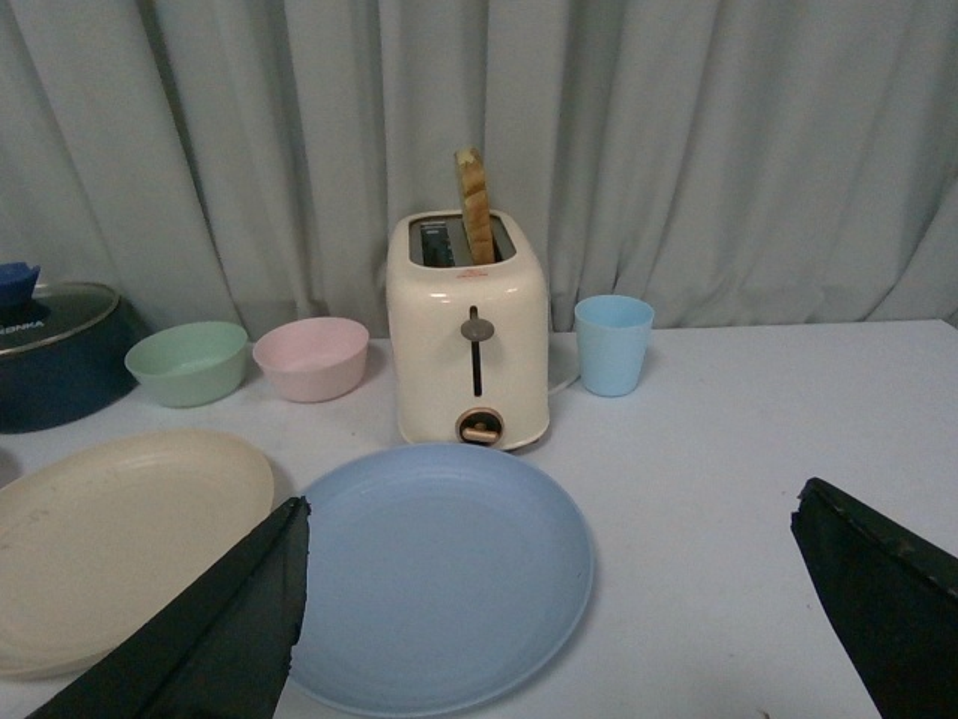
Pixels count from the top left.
<question>Does the blue plate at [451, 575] appear on the right-hand side relative to the gripper? Reply YES or NO.</question>
<answer>NO</answer>
<question>What distance separates the blue plate from the camera? A rough figure will do.</question>
<answer>approx. 0.40 m</answer>
<question>Going by the picture from the wrist, should the gripper shift up or shift down to point at the blue plate?</question>
<answer>down</answer>
